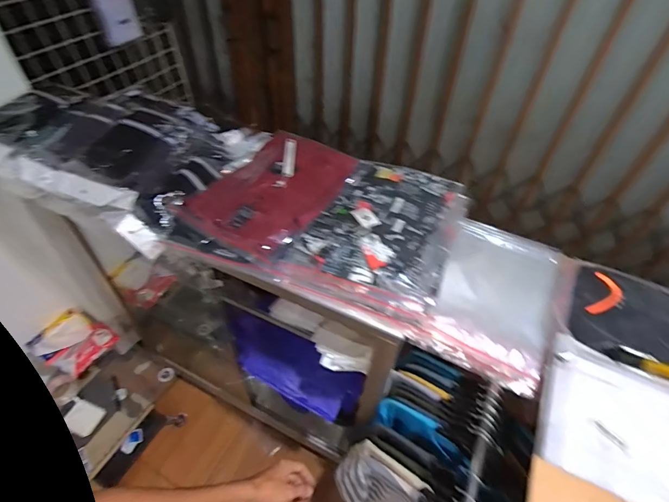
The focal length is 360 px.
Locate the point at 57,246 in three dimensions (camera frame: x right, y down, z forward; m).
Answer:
(-0.889, -0.013, 1.168)

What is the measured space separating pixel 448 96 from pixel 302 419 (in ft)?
4.991

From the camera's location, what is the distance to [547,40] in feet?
4.374

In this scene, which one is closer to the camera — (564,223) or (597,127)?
(597,127)

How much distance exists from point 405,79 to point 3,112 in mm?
1460

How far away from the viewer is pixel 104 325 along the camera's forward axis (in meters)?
1.400

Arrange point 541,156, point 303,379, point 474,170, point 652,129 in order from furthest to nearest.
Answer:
point 474,170 > point 541,156 > point 652,129 > point 303,379

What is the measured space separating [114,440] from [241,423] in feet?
1.575

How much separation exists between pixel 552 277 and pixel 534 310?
10.9cm

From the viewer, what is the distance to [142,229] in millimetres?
764

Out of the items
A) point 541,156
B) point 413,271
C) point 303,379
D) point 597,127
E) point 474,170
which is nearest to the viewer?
point 413,271

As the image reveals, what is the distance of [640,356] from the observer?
67.2 centimetres

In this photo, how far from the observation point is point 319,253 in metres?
0.718

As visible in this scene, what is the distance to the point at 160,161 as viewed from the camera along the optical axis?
2.538 ft

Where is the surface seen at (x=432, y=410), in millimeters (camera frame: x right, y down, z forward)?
(237, 385, 878)

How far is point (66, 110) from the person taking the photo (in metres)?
0.821

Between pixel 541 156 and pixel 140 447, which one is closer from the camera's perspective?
pixel 140 447

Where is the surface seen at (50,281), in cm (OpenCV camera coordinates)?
(-96.3, 10.4, 123.3)

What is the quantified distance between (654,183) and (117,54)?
200.9 cm

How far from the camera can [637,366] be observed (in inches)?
26.92

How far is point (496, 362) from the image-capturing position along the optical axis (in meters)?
0.775

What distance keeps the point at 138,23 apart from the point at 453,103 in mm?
1286

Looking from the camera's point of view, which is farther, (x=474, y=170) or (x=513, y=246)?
(x=474, y=170)
